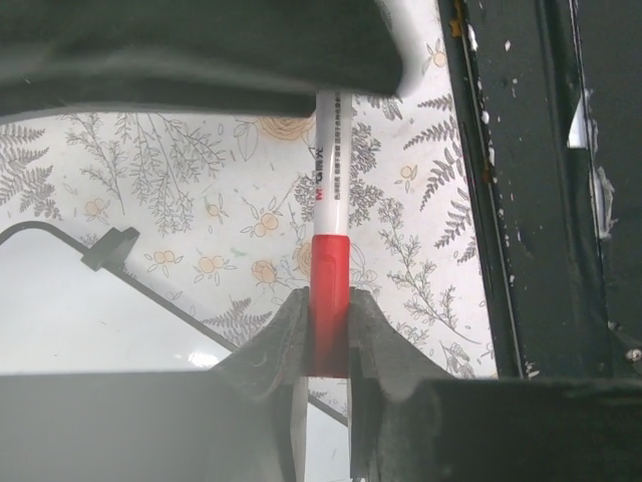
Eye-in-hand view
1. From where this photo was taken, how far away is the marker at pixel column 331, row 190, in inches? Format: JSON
{"value_in": 4.7}
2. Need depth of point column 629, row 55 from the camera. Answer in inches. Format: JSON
{"value_in": 9.8}
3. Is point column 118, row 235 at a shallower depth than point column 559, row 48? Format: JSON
{"value": false}
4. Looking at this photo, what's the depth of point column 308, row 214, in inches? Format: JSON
{"value_in": 12.1}
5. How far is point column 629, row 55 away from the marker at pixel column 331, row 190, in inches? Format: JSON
{"value_in": 9.6}
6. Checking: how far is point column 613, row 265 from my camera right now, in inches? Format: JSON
{"value_in": 11.2}
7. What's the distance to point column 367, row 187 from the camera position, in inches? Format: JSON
{"value_in": 11.7}
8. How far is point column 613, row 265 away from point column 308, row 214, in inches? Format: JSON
{"value_in": 8.4}
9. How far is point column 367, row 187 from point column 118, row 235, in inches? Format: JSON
{"value_in": 7.0}
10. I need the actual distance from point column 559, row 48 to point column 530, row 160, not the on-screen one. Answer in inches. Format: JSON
{"value_in": 2.7}
